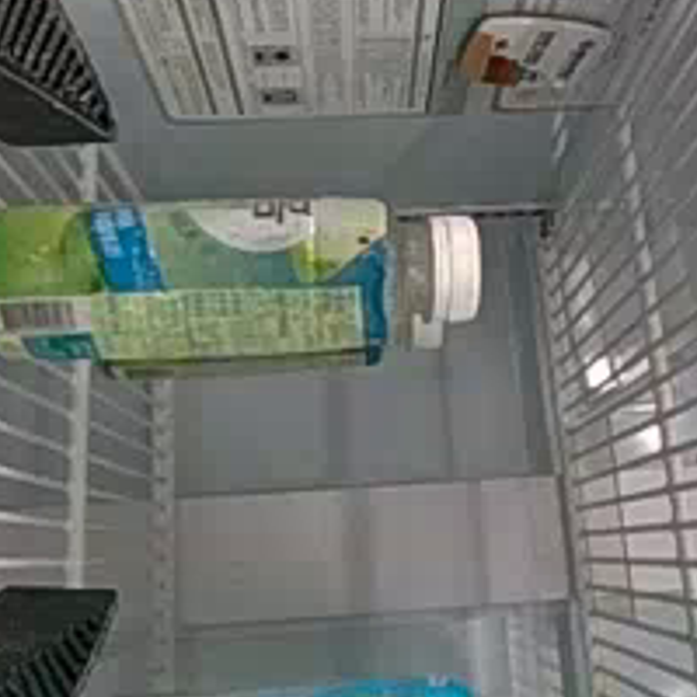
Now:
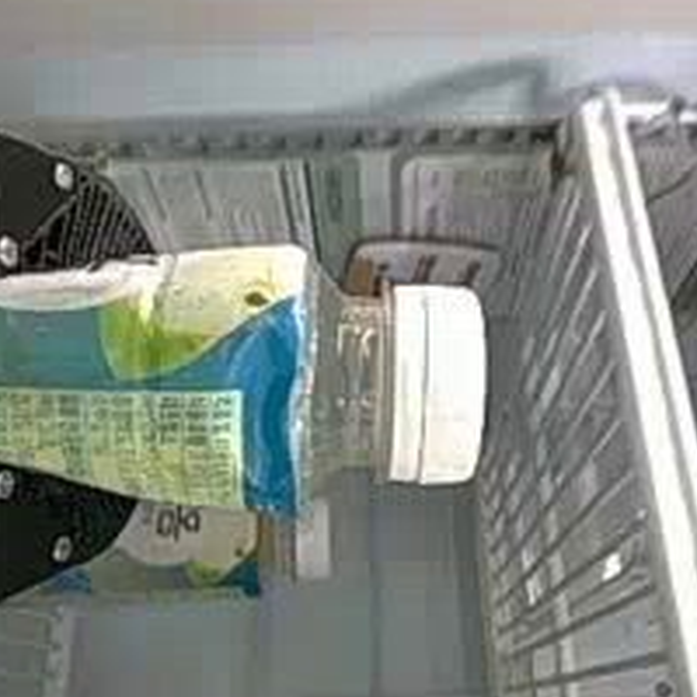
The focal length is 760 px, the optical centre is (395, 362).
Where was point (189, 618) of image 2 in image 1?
[275, 407]
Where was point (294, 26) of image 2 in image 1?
out of view
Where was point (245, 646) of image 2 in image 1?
[329, 430]
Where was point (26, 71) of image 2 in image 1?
out of view
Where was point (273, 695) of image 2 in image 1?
[357, 471]
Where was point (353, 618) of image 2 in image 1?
[426, 404]
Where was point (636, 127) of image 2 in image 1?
out of view
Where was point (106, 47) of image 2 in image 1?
out of view
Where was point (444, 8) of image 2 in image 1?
out of view
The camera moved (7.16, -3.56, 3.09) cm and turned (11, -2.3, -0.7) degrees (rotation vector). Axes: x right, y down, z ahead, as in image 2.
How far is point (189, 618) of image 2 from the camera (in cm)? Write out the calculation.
In image 1: (275, 407)
Lens distortion: small
Without the rotation = (275, 407) rotated by (-11, 2.3, 0.7) degrees = (302, 555)
Shift in x = 302 - 189 = 113 px
Pixels from centre = 302 - 395 = -93 px
Depth = (focal length · move right - pixels from centre · move ahead) / shift = (760 · 7.16 - (-93) · 3.09) / 113 = (5441.6 - (-287.37)) / 113 = 5728.97 / 113 = 50.7 cm
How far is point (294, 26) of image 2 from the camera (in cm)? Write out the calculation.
In image 1: out of view, so can't triangulate
Depth ≈ 23.4 cm
